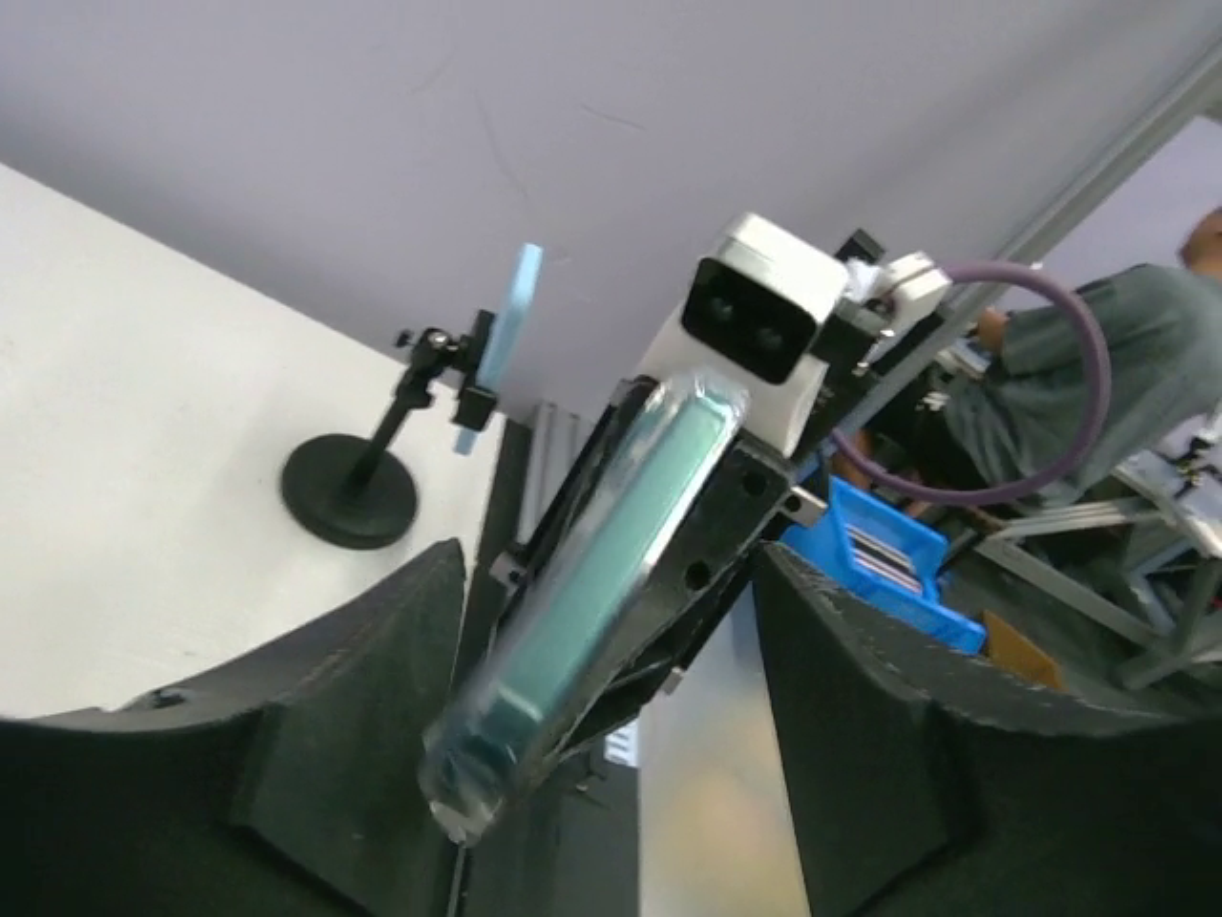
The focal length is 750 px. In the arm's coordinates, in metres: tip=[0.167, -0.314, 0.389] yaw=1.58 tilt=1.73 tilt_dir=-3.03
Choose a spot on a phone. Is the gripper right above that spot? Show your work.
Phone: pixel (575, 612)
Where the gripper would land: below the picture
Offset right in the picture ≈ -0.022 m
Offset up in the picture ≈ -0.046 m (measured in the arm's xy plane; from this camera angle, the point appears above the landing spot)
Picture right, in the arm's axes = (cos(yaw), sin(yaw)) = (cos(1.58), sin(1.58)) = (-0.009, 1.000)
Picture up, in the arm's axes = (-sin(yaw), cos(yaw)) = (-1.000, -0.009)
Move = offset right × picture right + offset up × picture up = -0.022 × (-0.009, 1.000) + (-0.046) × (-1.000, -0.009) = (0.046, -0.022) m
Target = tip + move = (0.167, -0.314) + (0.046, -0.022) = (0.213, -0.336) m
Distance to move = √(0.046² + (-0.022)²) = 0.051 m
Lined up (within 0.02 m)? 0.051 ≥ 0.02, so no
